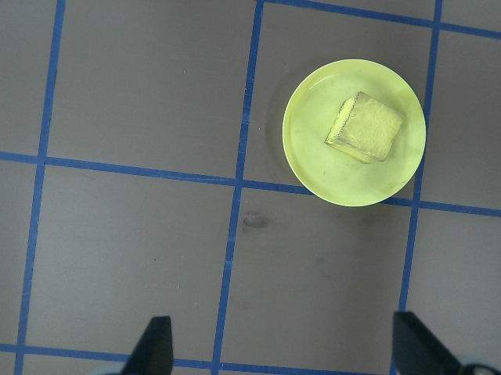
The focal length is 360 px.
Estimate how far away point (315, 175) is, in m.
0.466
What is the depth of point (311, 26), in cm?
46.4
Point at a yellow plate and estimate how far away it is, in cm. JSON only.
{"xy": [345, 181], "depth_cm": 46.9}
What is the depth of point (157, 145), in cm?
45.3
